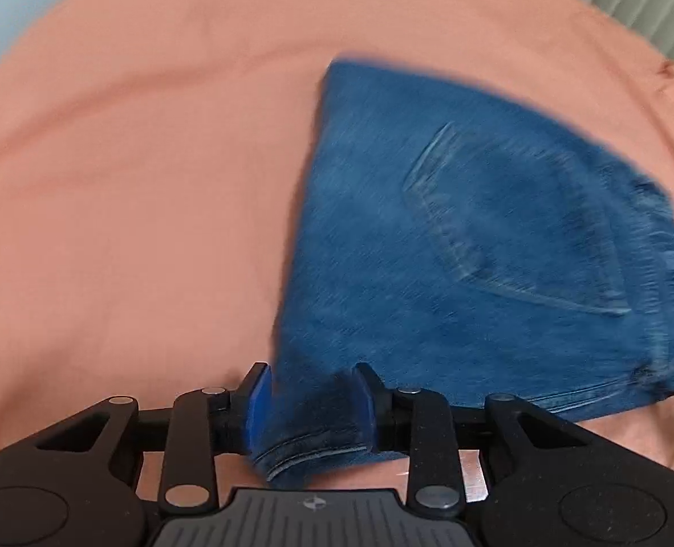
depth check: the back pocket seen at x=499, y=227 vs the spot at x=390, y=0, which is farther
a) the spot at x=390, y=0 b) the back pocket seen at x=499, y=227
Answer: a
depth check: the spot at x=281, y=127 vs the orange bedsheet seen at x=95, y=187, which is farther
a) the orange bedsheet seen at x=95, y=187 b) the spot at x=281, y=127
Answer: b
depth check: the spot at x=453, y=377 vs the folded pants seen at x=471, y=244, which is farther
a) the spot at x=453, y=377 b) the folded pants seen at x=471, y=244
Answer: b
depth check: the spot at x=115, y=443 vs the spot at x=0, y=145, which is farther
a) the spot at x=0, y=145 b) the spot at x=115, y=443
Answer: a
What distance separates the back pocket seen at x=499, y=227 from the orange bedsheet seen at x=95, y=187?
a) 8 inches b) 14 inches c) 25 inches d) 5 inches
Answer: a
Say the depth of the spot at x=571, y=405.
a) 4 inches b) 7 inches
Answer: b
